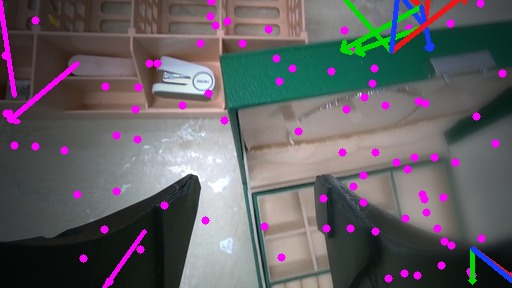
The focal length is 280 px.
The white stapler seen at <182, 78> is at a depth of 29.2 cm.
